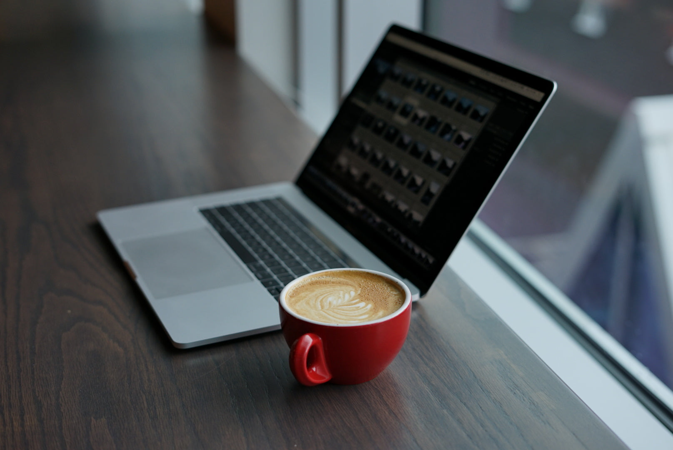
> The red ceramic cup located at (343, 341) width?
83 millimeters
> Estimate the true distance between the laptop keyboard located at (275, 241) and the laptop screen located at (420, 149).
156 millimeters
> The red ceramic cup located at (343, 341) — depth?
679 millimeters
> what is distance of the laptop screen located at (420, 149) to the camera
877 millimeters
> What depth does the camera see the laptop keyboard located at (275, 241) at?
891 millimeters
